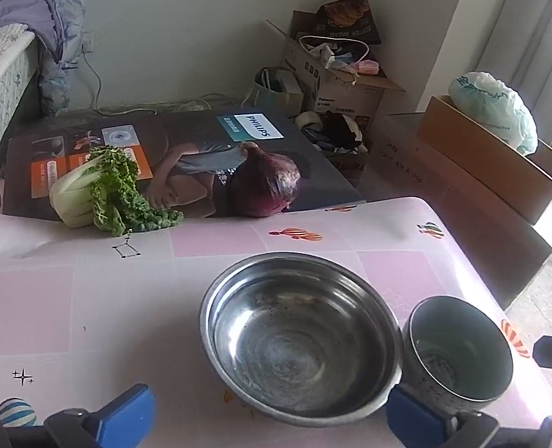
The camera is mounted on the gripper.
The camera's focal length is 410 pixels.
(1) Which one's nearer, pixel [98, 45] or pixel [26, 96]?
Solution: pixel [26, 96]
(2) How far does the camera sit from pixel [382, 339]?
Solution: 0.338 m
(3) Length of the straight line joining pixel [373, 190] and pixel [401, 274]?
Solution: 0.742 m
(4) Which one is closer up, pixel [337, 110] or pixel [373, 190]?
Solution: pixel [373, 190]
(5) I need to know: is pixel [462, 382] nearer the camera than pixel [401, 274] is?
Solution: yep
